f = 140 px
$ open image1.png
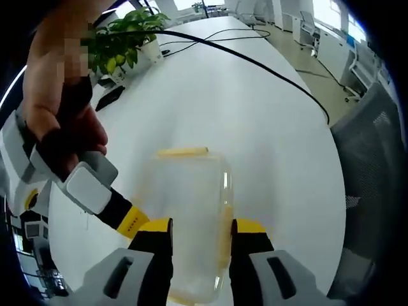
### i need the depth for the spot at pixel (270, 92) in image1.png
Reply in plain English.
The scene depth at the spot at pixel (270, 92) in image1.png is 24.2 cm.

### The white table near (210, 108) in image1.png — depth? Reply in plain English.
The distance between the camera and the white table near (210, 108) in image1.png comes out to 25.8 cm.

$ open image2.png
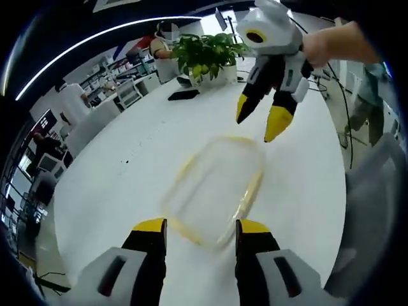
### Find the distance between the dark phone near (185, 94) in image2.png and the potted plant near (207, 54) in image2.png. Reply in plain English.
The Euclidean distance from the dark phone near (185, 94) in image2.png to the potted plant near (207, 54) in image2.png measures 24.7 cm.

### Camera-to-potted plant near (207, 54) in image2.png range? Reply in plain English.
The potted plant near (207, 54) in image2.png sits 47.7 cm from the camera.

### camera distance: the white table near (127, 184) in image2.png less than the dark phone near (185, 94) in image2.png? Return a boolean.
true

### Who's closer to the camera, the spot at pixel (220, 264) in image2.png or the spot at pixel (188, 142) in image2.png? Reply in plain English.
Of the spot at pixel (220, 264) in image2.png and the spot at pixel (188, 142) in image2.png, the one in front from the camera's view is the spot at pixel (220, 264) in image2.png.

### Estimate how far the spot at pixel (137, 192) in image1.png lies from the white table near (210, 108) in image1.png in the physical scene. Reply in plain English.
Going straight from the white table near (210, 108) in image1.png to the spot at pixel (137, 192) in image1.png covers 21.5 cm.

